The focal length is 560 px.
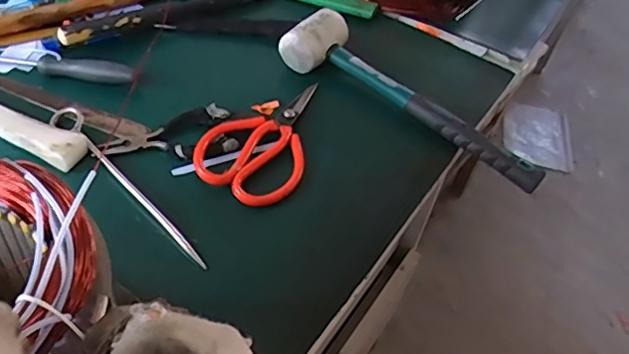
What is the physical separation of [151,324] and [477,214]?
1325 mm

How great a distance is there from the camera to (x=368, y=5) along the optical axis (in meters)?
0.660

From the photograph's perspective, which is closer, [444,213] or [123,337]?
[123,337]

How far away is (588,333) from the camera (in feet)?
4.270

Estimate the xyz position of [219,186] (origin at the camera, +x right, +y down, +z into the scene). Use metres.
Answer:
(-0.082, 0.008, 0.479)

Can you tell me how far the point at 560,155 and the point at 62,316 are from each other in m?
1.682

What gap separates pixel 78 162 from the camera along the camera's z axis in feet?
1.556

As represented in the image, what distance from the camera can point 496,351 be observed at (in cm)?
124.7

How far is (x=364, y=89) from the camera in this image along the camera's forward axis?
1.876 feet

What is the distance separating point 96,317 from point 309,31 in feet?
1.281

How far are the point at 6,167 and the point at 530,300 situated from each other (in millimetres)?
1286

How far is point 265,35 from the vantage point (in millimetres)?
625

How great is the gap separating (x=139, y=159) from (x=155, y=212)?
0.211ft

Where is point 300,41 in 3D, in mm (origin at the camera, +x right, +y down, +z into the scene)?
(-15, -138, 562)

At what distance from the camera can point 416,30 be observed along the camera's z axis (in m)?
0.651

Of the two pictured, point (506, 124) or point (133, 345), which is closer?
point (133, 345)

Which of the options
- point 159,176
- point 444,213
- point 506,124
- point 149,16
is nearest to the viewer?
point 159,176

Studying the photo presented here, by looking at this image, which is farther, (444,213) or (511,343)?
(444,213)

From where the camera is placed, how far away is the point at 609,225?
5.001ft

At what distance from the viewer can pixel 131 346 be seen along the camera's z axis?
0.217 m

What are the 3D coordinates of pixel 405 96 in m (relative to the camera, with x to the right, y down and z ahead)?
(0.089, -0.080, 0.561)

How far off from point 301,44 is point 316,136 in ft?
0.341

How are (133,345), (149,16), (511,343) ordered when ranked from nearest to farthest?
(133,345) < (149,16) < (511,343)
